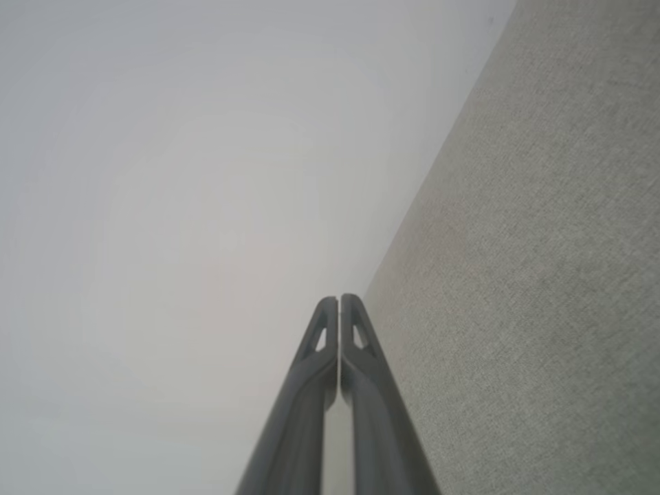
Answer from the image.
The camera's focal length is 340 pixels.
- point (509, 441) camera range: 7 inches
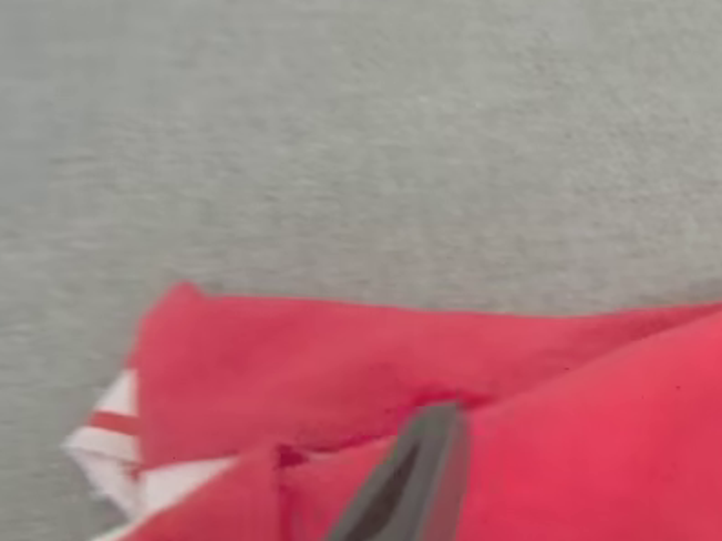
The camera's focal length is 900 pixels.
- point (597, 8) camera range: 12 inches
